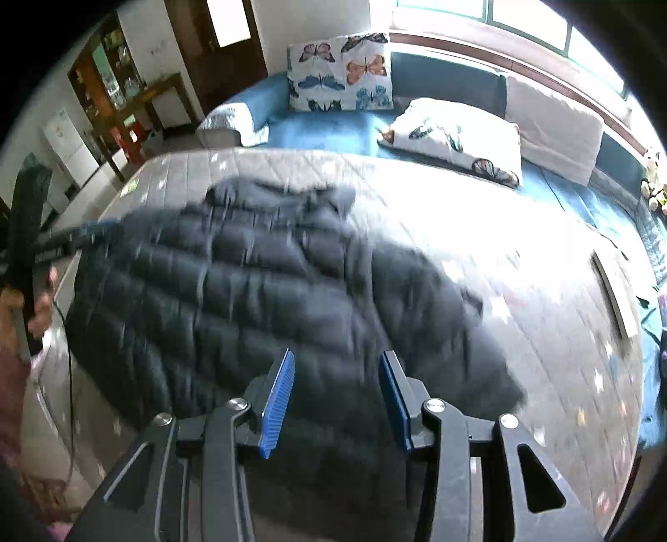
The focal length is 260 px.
- Euclidean distance the jacket @ (233, 283) to the point at (268, 387) (centimetres): 10.4
- camera-to-point at (257, 144) distance (centimetres): 100.7
- the point at (282, 256) distance from viewpoint (centimetres): 17.9
- measured depth of the jacket @ (233, 283) (centimetres): 16.7
- estimated depth of the point at (533, 298) (centimetres): 21.9
- point-to-point distance the point at (312, 131)–the point at (282, 256) (centimetres): 109.8
- the point at (339, 326) z-depth (centimetres): 15.1
- farther one between the point at (268, 387) and the point at (312, 131): point at (312, 131)
